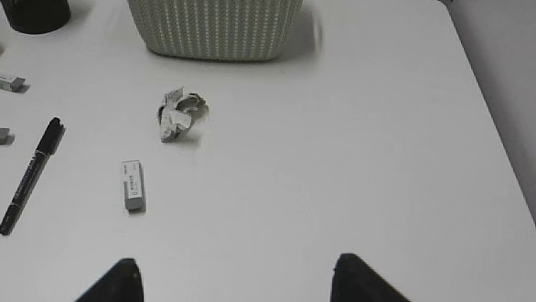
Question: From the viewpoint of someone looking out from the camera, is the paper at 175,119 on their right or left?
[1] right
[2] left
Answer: [2] left

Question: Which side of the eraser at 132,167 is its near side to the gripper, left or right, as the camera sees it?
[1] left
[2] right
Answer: [2] right

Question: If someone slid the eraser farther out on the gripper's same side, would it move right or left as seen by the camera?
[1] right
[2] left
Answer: [2] left

